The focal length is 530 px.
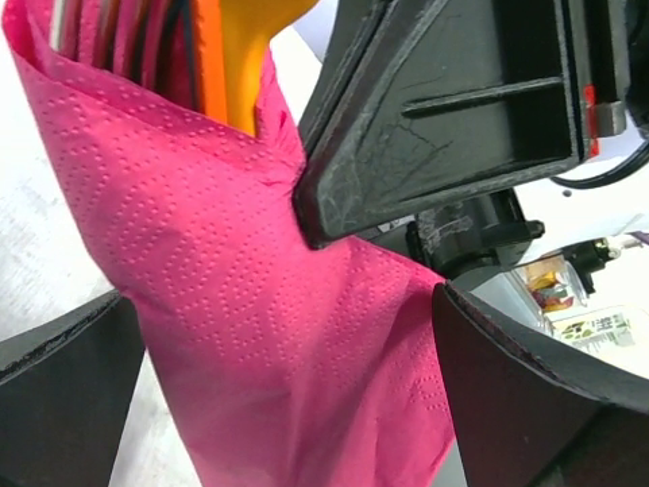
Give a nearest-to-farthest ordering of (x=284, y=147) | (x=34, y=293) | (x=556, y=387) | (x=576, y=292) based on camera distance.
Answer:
(x=556, y=387)
(x=284, y=147)
(x=34, y=293)
(x=576, y=292)

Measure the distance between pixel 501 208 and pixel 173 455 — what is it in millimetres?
266

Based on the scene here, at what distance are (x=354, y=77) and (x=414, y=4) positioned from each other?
2.2cm

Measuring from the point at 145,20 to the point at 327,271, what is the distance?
0.062 meters

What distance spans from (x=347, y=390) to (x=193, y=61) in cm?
8.7

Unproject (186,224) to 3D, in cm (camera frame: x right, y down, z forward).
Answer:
(-2.4, -0.3, 9.2)

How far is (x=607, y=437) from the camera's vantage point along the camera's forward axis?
64mm

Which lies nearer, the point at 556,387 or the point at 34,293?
the point at 556,387

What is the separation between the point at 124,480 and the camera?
243mm

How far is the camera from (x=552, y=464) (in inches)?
3.08

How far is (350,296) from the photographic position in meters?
0.126

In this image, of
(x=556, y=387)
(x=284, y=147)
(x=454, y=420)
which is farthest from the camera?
(x=454, y=420)

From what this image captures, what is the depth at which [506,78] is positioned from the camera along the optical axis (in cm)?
14.2

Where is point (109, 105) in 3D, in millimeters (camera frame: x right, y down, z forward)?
(-33, -21, 81)

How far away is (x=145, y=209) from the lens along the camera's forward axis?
0.289 ft

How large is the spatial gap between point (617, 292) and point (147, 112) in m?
2.880

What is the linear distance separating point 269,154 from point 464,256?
0.304m

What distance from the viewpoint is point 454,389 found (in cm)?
13.1

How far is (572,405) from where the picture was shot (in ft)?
0.236

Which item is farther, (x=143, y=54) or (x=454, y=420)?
(x=454, y=420)

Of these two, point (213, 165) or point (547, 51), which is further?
point (547, 51)

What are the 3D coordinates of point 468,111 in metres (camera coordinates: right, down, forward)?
(0.037, -0.034, 0.135)

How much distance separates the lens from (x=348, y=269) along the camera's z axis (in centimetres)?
12.4
